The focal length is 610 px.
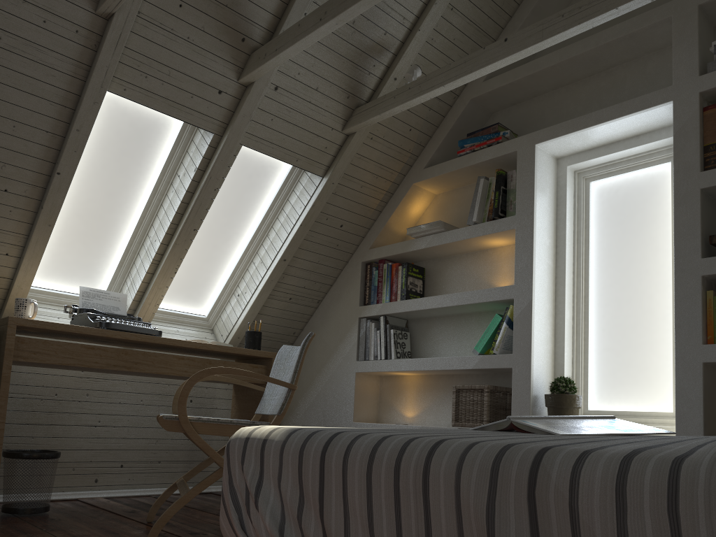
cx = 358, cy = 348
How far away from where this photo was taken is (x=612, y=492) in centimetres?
55

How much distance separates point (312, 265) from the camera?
11.8 feet

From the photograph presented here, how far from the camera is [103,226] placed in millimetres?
3099

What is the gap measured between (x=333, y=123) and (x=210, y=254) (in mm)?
1059

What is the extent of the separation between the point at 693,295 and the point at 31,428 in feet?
9.73

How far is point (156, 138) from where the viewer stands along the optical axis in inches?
114

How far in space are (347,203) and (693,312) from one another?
183cm

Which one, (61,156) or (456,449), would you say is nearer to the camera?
(456,449)

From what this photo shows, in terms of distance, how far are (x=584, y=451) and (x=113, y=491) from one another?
3.08m

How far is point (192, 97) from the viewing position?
8.50 feet

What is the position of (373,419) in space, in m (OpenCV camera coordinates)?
(0.09, 0.42, 3.63)

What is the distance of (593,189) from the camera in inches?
118

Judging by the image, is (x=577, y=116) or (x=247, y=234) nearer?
(x=577, y=116)

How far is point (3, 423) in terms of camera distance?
7.92ft

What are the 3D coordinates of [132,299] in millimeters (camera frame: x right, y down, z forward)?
(-1167, -253, 3183)

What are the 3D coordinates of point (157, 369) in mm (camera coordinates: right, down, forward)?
(-949, 100, 2912)

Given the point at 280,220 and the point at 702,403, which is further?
the point at 280,220

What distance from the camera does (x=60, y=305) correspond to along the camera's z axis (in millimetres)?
3200

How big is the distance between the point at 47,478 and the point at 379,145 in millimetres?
2232

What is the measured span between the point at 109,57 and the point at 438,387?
2.16m

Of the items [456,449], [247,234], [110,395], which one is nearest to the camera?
[456,449]

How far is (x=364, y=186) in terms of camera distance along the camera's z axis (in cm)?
335

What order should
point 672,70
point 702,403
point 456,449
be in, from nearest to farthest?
1. point 456,449
2. point 702,403
3. point 672,70
